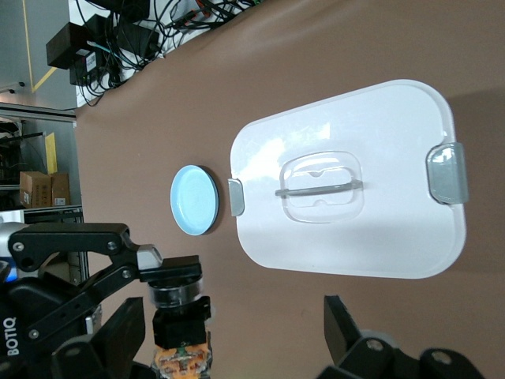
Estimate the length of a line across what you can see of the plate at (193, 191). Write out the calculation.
Real span ≈ 18.2 cm
Edges: (194, 166), (194, 234)
Span in pixels = 234 − 166 = 68 px
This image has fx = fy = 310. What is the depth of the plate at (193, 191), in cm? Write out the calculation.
Depth = focal length × real span ÷ span in pixels = 310 × 18.2 ÷ 68 = 83.0 cm
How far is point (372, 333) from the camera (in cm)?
53.3
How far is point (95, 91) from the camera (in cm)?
111.8
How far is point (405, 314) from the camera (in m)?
0.505
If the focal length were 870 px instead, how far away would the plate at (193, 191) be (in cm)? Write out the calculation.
Depth = focal length × real span ÷ span in pixels = 870 × 18.2 ÷ 68 = 232.9 cm
